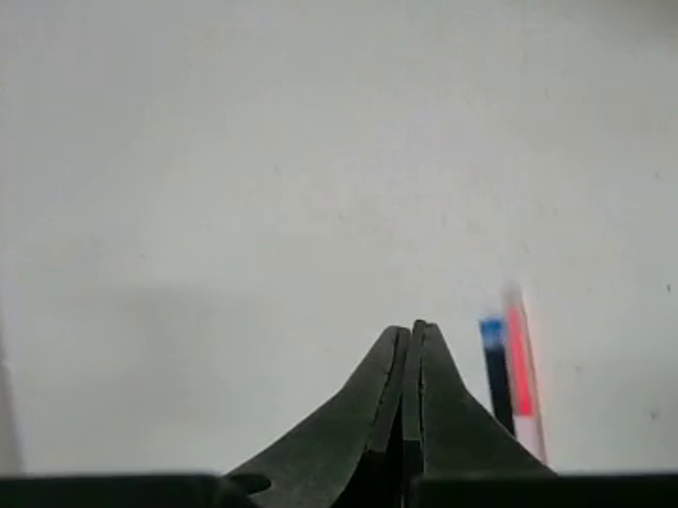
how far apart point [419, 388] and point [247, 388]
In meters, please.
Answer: 0.362 m
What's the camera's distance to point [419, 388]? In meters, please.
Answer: 0.106 m
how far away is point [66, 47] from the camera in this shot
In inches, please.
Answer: 22.6 in
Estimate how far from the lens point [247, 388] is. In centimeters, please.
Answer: 45.8 cm
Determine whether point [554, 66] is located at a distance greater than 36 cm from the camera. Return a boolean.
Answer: False
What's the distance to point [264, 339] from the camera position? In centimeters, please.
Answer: 43.9 cm
